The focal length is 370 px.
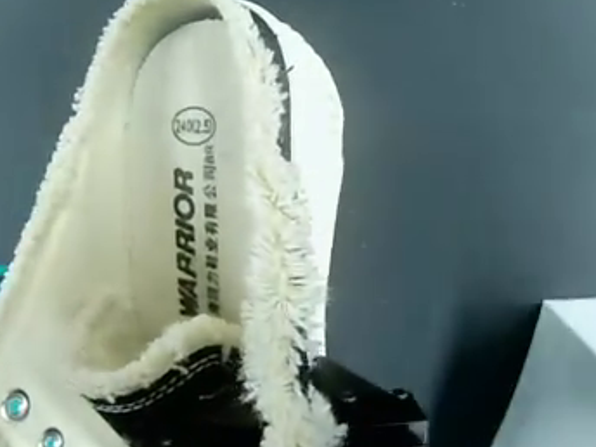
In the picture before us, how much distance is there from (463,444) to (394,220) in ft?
0.825

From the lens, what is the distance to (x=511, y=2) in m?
0.206

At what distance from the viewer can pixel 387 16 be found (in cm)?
22.3

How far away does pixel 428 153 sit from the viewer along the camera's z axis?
24.2 cm

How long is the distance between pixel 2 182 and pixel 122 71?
0.334m

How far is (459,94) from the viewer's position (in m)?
0.229

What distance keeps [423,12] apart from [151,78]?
8.17 inches

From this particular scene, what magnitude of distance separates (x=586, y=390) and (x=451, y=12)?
0.282 metres

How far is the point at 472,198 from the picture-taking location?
24.5 centimetres

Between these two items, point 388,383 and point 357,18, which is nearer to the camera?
point 357,18

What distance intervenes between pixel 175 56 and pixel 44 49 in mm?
286

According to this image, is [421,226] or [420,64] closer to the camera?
[420,64]

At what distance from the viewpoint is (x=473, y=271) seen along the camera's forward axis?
257mm

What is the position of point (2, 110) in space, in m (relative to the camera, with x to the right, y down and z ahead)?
(-0.311, -0.121, 0.279)

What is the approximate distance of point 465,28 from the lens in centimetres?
21.7

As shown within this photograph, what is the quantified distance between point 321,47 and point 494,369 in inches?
11.82

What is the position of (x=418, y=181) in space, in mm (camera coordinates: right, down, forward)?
(85, -30, 248)

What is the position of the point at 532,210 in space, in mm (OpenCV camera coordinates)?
(179, -11, 239)

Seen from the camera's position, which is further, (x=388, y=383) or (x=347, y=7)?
(x=388, y=383)

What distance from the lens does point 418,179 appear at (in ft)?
0.811

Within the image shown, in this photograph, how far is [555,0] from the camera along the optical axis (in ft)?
0.648
